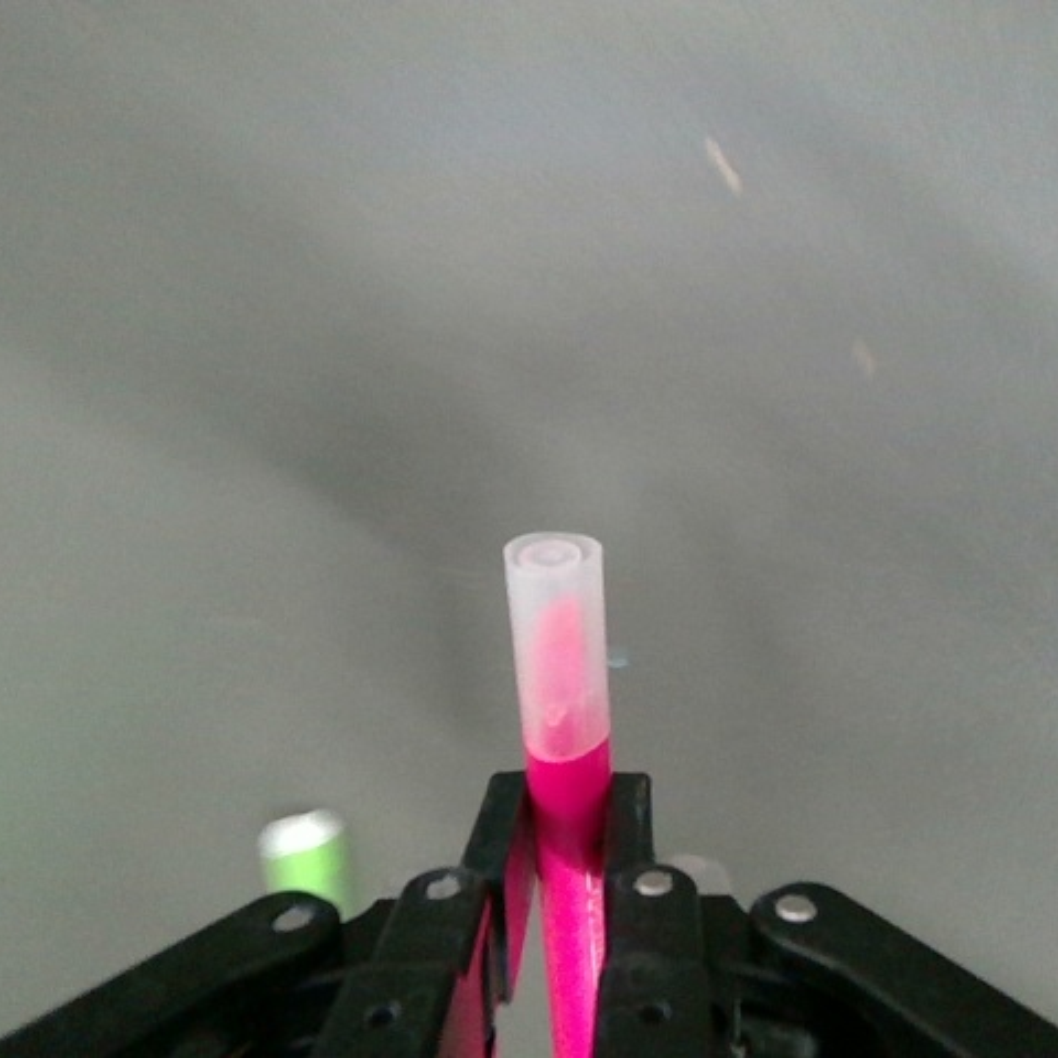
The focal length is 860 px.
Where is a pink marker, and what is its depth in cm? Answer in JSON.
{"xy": [554, 567], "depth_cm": 13.5}
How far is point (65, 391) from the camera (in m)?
0.24
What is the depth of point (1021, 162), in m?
0.17
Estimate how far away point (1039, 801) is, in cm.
24.9
